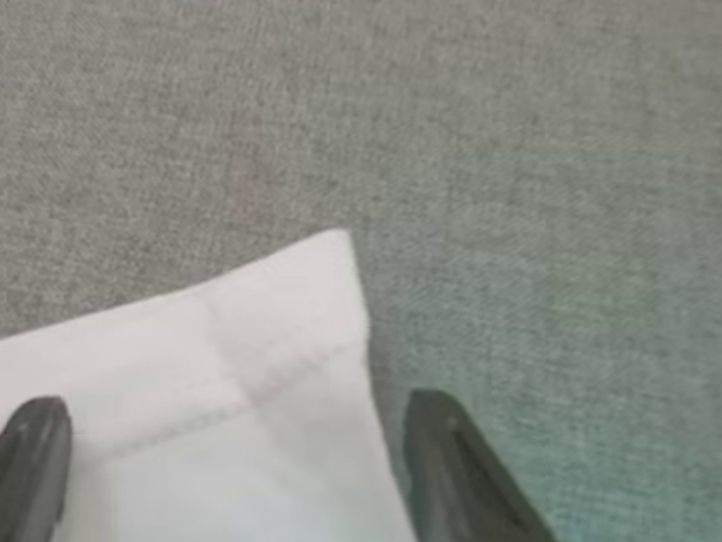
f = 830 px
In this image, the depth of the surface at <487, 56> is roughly 14.4 cm.
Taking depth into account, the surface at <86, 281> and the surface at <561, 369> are 6.7 cm apart.
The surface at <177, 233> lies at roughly 12.0 cm from the camera.
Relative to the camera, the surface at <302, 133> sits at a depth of 13.2 cm.
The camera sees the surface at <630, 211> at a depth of 13.2 cm.
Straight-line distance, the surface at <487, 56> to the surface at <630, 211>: 3.5 cm.
